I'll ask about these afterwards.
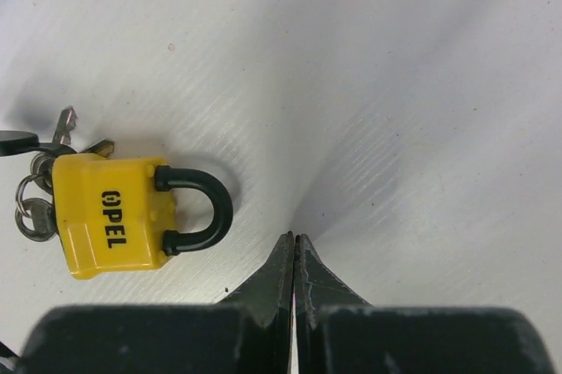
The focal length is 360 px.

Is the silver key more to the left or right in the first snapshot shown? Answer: left
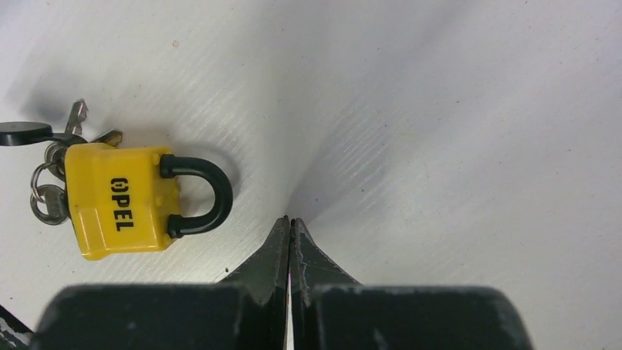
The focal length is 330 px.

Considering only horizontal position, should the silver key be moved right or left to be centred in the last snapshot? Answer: right
